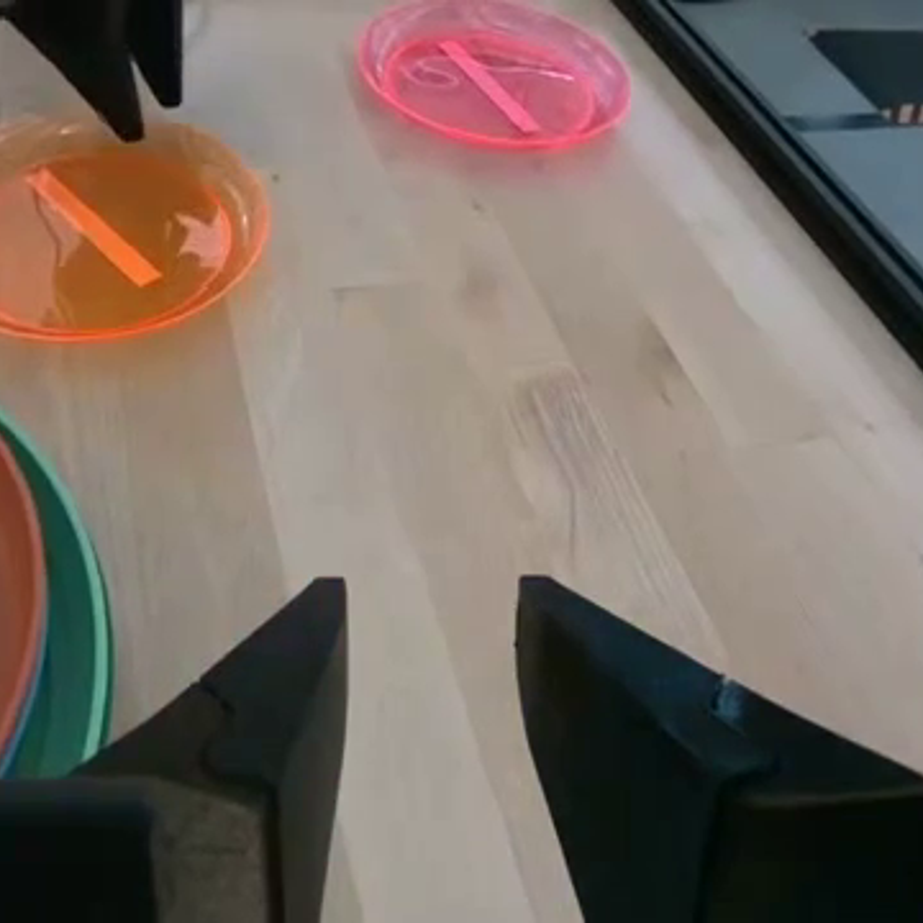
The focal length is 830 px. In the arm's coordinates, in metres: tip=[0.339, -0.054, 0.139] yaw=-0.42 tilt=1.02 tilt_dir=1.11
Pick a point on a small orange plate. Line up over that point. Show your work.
Small orange plate: pixel (78, 234)
Spot straight below the gripper: (348, 868)
Offset right in the picture ~ -0.122 m
Offset up in the picture ~ 0.256 m
Picture right, in the arm's axes = (cos(yaw), sin(yaw)) = (cos(-0.42), sin(-0.42)) = (0.913, -0.408)
Picture up, in the arm's axes = (-sin(yaw), cos(yaw)) = (0.408, 0.913)
Move = offset right * picture right + offset up * picture up = -0.122 * (0.913, -0.408) + 0.256 * (0.408, 0.913) = (-0.007, 0.284) m
New position = tip + move = (0.339, -0.054) + (-0.007, 0.284) = (0.332, 0.230) m
Distance to move = sqrt((-0.007)**2 + 0.284**2) = 0.284 m
Lined up to begin with (within 0.02 m)? 0.284 >= 0.02, so no
